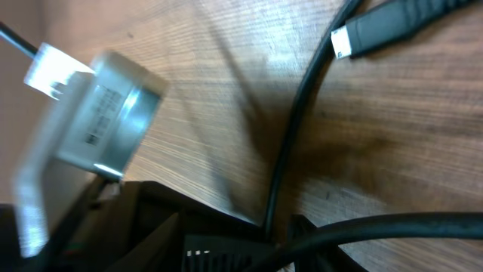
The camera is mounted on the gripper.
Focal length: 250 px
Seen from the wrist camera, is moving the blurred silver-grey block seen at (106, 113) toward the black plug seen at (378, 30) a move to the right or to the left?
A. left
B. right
B
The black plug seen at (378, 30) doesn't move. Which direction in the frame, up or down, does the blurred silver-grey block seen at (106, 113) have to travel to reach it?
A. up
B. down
A
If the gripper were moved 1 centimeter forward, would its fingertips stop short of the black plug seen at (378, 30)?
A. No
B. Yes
B
